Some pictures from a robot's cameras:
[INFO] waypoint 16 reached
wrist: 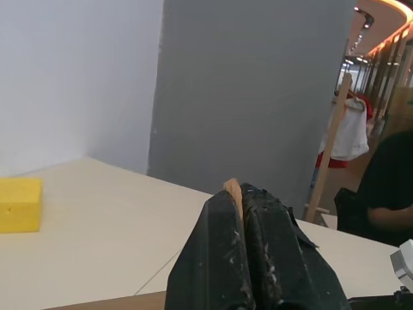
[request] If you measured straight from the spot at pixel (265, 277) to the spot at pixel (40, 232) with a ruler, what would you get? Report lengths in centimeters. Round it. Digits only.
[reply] 52
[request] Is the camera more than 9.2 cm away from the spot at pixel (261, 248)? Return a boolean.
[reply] False
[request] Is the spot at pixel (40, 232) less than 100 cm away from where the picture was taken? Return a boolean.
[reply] True
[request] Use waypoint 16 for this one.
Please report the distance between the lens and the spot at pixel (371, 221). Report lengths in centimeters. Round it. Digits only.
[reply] 90
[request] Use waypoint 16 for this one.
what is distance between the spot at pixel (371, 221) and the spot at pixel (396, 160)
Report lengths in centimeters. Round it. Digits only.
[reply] 18
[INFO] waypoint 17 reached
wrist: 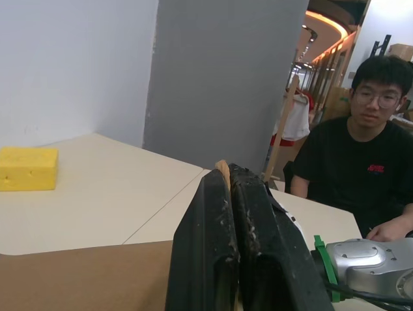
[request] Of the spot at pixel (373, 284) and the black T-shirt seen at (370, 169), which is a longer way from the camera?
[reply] black T-shirt seen at (370, 169)
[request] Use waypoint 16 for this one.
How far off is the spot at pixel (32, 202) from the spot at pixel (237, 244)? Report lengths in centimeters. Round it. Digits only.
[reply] 50
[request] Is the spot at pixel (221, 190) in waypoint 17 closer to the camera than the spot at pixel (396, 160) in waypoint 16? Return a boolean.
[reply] True
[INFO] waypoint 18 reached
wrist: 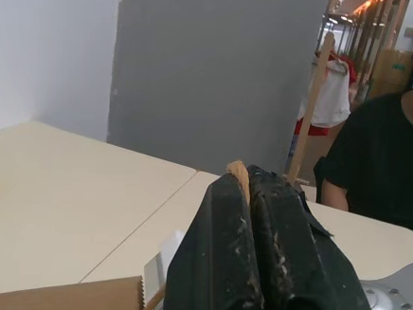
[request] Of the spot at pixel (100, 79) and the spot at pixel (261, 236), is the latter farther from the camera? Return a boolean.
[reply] False
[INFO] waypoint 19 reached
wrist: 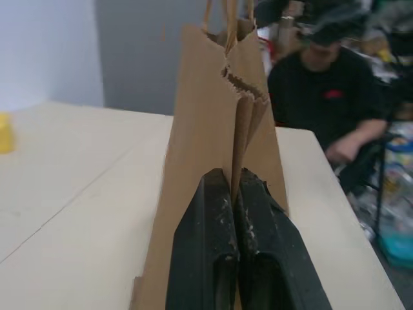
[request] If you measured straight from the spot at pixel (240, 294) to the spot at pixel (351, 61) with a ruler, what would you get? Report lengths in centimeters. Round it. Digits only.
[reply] 104
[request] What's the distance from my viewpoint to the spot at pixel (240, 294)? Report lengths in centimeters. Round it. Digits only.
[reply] 6
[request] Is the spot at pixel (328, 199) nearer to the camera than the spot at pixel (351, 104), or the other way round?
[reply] spot at pixel (328, 199)
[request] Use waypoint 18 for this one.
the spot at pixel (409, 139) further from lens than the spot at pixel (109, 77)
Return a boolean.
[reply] False
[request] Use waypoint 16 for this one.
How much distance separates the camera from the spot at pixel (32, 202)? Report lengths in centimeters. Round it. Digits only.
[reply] 49
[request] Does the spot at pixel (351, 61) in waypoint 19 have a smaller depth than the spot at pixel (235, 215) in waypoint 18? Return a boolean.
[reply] False
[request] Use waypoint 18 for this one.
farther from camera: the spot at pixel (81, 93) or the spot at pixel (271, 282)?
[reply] spot at pixel (81, 93)
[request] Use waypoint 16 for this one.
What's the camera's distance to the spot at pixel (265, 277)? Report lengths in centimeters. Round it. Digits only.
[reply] 6
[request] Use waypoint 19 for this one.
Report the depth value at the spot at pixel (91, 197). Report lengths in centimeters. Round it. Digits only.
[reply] 34
